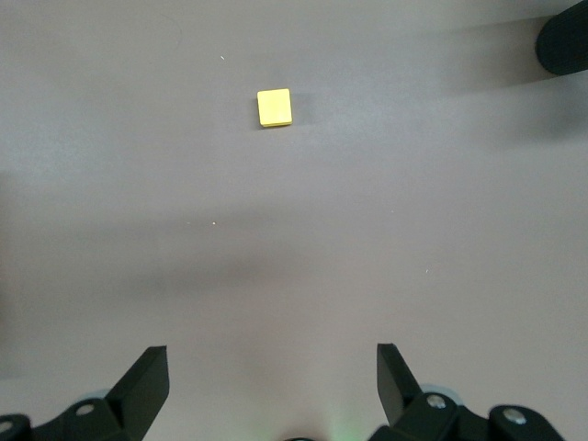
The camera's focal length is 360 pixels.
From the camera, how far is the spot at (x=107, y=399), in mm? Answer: 115mm
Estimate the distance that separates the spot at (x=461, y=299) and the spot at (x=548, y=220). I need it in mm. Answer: 206mm
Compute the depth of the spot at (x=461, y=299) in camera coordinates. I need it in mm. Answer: 655mm
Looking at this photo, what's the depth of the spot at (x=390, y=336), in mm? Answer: 668mm
